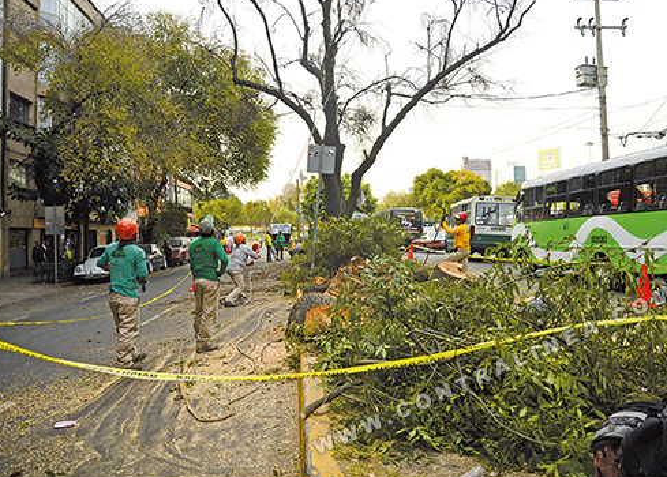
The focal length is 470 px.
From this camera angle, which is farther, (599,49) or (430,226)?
(430,226)

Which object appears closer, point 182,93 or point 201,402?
point 201,402

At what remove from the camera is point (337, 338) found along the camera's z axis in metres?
4.08

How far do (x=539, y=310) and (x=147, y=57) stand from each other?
18917 millimetres

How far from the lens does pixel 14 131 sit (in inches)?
628

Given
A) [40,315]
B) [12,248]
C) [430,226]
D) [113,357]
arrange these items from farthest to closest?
[430,226], [12,248], [40,315], [113,357]

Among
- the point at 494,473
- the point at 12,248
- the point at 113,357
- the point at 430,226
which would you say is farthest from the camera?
the point at 430,226

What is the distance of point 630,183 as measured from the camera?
392 inches

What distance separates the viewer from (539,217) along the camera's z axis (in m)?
14.2

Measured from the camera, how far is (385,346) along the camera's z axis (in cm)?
326

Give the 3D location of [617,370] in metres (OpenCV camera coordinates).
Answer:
(1.93, 0.90, 3.18)

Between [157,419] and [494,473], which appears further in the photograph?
[157,419]

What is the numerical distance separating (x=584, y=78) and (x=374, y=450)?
21.4 feet

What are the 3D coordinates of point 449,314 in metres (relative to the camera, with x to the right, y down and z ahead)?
(0.85, 0.55, 3.43)

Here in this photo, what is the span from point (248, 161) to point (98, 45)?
11.8 metres

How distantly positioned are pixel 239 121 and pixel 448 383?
21539 millimetres

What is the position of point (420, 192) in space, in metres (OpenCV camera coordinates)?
(5.75, -3.01, 30.87)

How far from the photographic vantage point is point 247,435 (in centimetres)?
356

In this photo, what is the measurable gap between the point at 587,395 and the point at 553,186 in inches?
466

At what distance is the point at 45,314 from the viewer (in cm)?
1019

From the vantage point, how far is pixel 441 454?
284 cm

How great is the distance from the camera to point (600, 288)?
136 inches

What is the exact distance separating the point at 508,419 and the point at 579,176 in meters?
11.0
